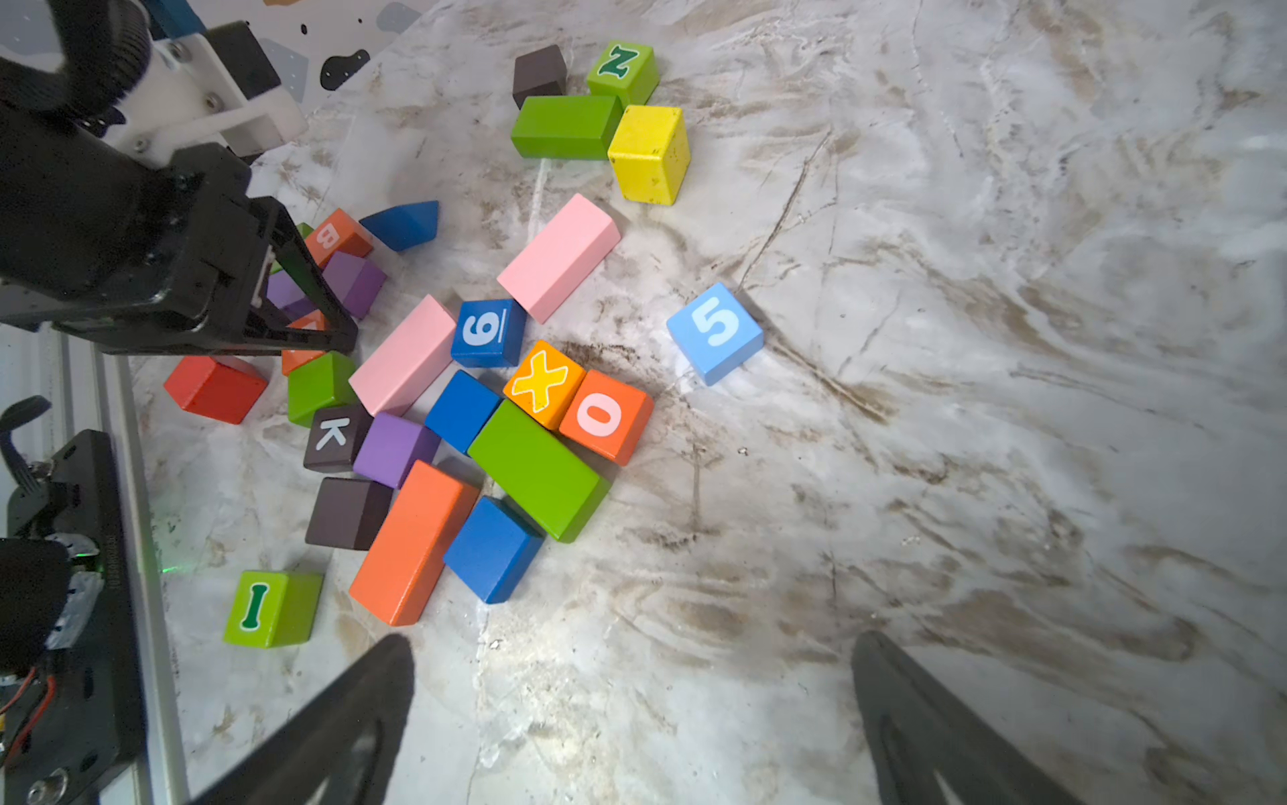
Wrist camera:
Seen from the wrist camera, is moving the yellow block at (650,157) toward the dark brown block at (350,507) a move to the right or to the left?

Left

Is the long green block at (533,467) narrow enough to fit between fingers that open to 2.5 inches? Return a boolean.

True

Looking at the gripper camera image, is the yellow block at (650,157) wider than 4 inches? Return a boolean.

False

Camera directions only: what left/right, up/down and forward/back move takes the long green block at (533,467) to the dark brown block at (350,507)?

Left by 3.5 inches, down by 0.8 inches and forward by 0.7 inches

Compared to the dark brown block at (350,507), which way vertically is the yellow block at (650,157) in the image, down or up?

Up

